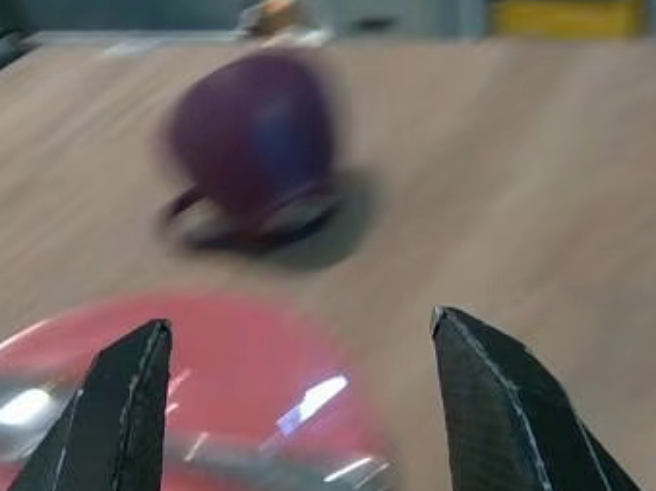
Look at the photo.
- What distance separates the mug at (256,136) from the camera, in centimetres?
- 39.2 cm
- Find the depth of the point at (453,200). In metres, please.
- 0.436 m
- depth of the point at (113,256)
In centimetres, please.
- 46.3 cm
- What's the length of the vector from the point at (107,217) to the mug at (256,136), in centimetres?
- 16.0 cm
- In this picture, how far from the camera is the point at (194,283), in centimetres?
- 41.9 cm
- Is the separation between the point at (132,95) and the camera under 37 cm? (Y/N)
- N
